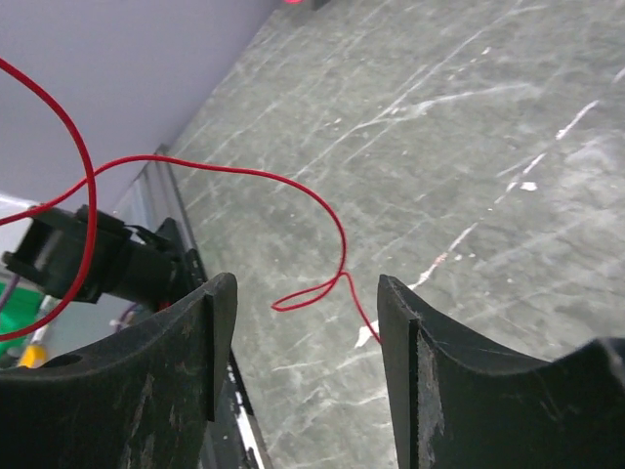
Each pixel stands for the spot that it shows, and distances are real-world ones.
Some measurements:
The distance separating pixel (131,394) and pixel (438,40) is roughly 37.4 centimeters.
Relative to the camera, pixel (207,365) sits at a depth of 11.2 centimeters.
Along the camera's viewing axis, pixel (122,112) is 64.6 centimeters out.
Pixel (535,275) has a depth from the camera of 23.1 centimeters.
The z-distance from the camera to pixel (17,241) is 38.2 centimeters.
Pixel (438,40) is at a depth of 35.9 centimeters.
